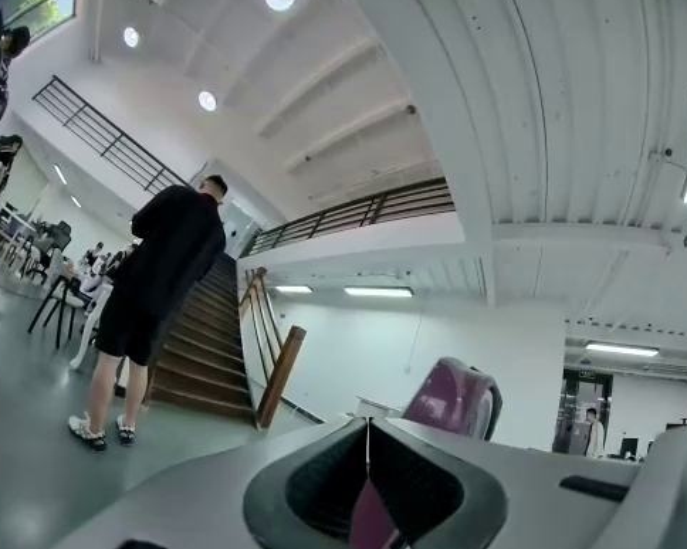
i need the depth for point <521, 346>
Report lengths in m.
1.97
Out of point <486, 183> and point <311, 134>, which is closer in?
point <486, 183>
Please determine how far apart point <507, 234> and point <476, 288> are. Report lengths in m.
1.25
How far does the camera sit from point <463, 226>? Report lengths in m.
1.65
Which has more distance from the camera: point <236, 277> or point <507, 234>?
point <236, 277>
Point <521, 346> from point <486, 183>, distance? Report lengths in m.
1.93
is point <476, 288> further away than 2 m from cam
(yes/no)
Yes.
